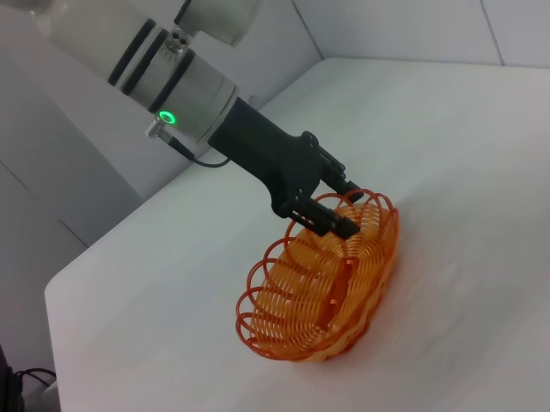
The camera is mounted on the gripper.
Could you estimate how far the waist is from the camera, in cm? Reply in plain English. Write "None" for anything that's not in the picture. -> None
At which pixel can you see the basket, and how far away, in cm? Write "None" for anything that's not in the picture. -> (322,292), 51.6 cm
